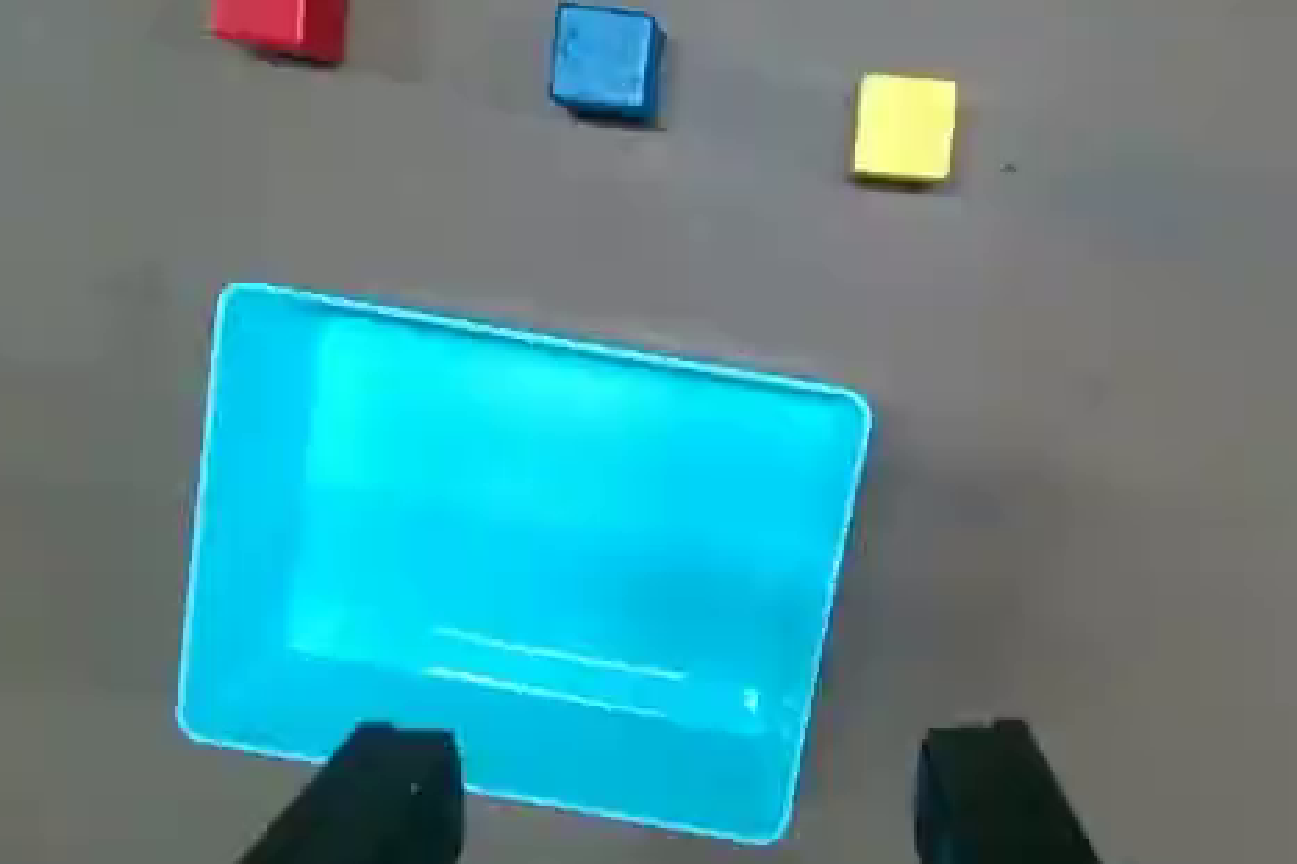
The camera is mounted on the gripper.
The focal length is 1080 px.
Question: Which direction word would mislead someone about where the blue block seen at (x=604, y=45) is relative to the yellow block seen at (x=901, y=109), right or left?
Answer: right

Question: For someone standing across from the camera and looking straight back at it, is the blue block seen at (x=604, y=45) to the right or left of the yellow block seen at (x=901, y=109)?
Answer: right

